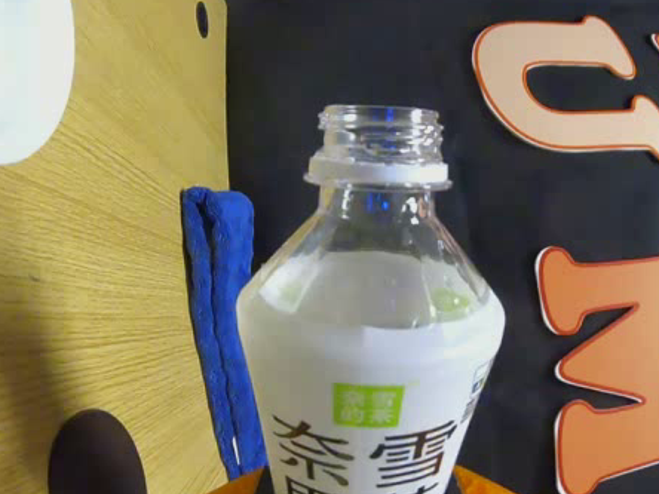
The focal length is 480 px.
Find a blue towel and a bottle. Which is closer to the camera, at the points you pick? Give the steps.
Blue towel: pixel (220, 217), depth ≈ 39.8 cm
Bottle: pixel (371, 321), depth ≈ 8.3 cm
Compare the depths: 8.3 < 39.8
Closer: bottle
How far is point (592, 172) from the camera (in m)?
0.584
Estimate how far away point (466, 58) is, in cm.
63.1
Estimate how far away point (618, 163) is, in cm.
58.9
